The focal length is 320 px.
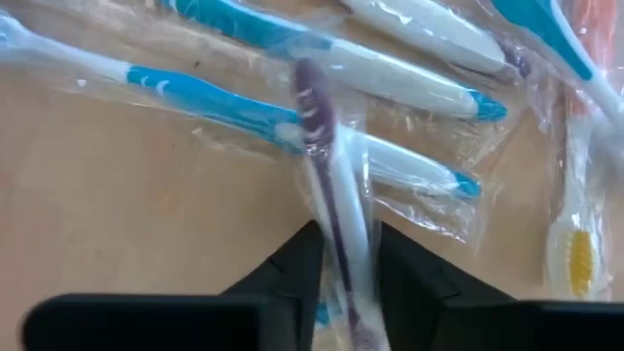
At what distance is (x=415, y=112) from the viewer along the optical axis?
0.333 feet

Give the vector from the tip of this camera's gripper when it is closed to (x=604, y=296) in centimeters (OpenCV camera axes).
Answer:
(9.4, 2.3, 0.2)

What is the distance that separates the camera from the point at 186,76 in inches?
3.83

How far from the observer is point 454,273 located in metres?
0.068

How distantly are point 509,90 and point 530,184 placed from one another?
0.033 metres

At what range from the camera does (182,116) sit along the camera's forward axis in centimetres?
10.0

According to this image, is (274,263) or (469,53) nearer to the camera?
(274,263)

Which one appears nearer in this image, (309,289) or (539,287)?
(309,289)

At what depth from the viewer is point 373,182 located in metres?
0.102

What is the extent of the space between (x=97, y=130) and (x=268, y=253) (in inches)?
2.71

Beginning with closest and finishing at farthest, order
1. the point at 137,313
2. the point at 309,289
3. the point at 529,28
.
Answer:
the point at 137,313 → the point at 309,289 → the point at 529,28

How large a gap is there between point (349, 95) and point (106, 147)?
8.0 centimetres

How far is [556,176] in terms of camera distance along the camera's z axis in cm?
10.5

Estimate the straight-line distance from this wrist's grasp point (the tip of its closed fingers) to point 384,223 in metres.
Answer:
0.015

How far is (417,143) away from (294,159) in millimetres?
41

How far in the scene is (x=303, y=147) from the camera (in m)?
0.095

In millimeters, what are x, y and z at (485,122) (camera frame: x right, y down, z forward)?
(56, -18, 103)

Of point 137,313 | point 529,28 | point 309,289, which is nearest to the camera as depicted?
point 137,313

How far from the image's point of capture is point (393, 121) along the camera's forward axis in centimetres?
10.2

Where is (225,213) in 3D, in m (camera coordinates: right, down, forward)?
(-0.030, 0.012, 0.106)

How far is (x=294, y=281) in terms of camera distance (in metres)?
0.064

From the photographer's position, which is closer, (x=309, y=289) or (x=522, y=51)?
(x=309, y=289)

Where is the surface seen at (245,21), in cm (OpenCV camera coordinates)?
(-2.1, -4.7, 9.4)

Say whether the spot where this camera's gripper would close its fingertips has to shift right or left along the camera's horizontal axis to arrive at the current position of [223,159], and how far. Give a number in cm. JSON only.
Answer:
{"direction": "left", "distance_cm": 4.0}

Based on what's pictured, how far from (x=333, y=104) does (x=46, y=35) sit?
9.0cm

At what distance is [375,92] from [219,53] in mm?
50

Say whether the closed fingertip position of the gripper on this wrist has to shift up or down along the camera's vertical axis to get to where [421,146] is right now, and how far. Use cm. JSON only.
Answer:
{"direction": "up", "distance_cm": 3.0}
